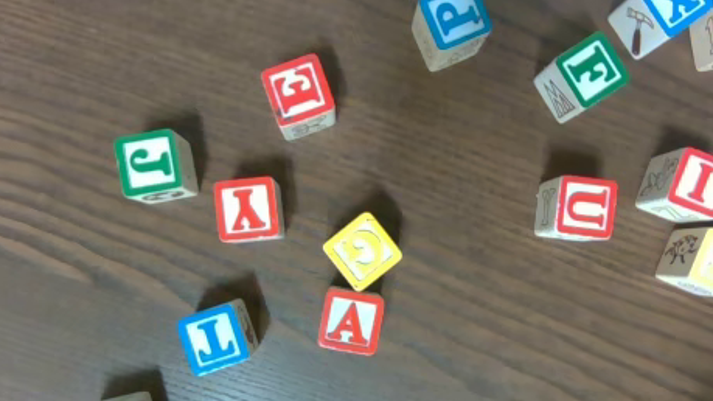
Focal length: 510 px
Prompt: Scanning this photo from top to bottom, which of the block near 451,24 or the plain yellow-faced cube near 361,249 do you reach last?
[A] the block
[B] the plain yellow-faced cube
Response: [B] the plain yellow-faced cube

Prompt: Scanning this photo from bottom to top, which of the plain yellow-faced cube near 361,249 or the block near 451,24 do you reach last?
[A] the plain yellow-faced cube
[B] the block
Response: [B] the block

